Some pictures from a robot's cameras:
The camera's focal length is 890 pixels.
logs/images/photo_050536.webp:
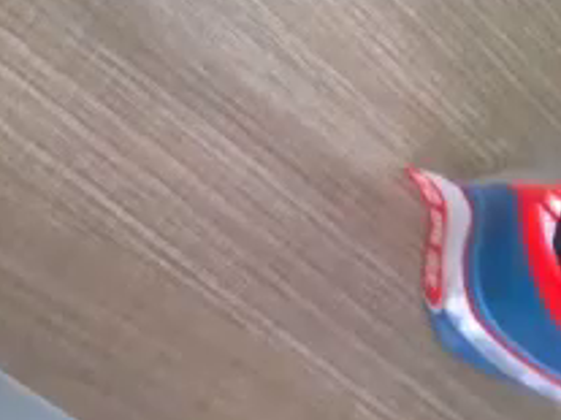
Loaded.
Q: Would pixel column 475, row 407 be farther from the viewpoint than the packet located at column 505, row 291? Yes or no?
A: Yes
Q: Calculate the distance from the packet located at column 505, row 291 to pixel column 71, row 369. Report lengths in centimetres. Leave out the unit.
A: 12.7
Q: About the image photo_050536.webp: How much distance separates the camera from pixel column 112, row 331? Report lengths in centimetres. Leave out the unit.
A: 26.6
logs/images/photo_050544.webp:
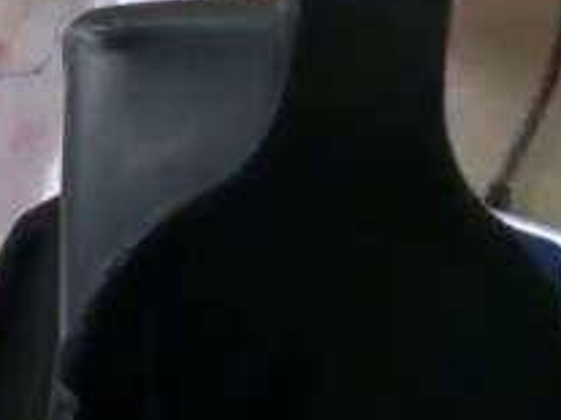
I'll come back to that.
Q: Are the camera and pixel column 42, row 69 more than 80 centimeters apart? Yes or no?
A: No
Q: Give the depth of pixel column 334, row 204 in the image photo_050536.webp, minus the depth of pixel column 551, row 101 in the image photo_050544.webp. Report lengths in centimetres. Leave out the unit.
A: -8.8
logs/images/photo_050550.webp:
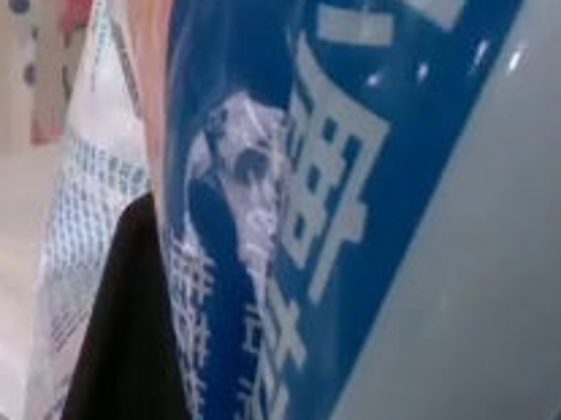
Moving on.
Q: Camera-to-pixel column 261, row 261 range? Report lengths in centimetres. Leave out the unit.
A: 6.8
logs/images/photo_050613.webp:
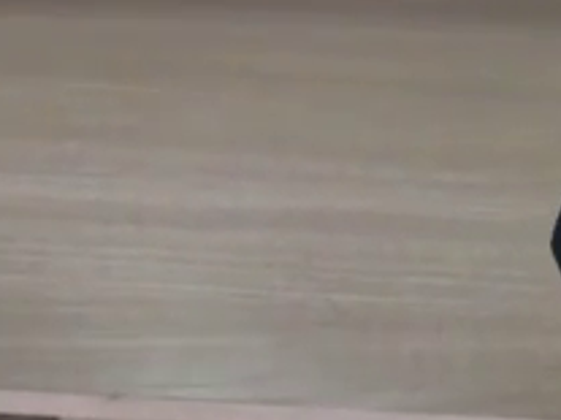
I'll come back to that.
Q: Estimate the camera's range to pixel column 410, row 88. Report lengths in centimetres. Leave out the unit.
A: 56.2
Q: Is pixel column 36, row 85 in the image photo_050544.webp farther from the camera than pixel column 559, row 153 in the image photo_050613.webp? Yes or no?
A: No
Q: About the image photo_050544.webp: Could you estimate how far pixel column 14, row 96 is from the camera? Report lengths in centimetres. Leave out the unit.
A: 44.8
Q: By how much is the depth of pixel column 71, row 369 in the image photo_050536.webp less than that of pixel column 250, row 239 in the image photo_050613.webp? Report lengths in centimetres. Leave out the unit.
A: 21.9
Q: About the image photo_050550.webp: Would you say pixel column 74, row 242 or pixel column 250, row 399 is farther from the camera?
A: pixel column 74, row 242
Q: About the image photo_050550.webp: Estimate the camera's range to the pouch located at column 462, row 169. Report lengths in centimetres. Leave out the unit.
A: 5.1
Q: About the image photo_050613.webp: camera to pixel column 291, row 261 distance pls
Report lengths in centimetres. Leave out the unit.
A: 48.0
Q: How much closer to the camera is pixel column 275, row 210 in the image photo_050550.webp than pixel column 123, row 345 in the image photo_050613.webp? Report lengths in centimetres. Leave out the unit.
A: 37.3
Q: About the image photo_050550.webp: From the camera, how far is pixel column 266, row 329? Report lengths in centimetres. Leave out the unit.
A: 6.5
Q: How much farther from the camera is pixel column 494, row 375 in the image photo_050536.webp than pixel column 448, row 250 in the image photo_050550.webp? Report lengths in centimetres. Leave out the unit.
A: 24.2
